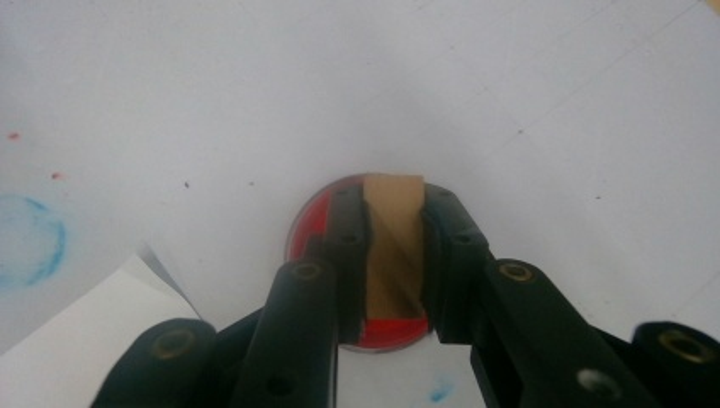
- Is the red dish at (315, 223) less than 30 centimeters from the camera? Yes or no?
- Yes
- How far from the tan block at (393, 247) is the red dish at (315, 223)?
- 7.9 centimeters
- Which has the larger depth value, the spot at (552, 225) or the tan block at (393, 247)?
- The spot at (552, 225)
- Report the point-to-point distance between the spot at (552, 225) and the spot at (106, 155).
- 22.7 centimeters
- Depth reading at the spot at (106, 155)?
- 17.9 centimeters
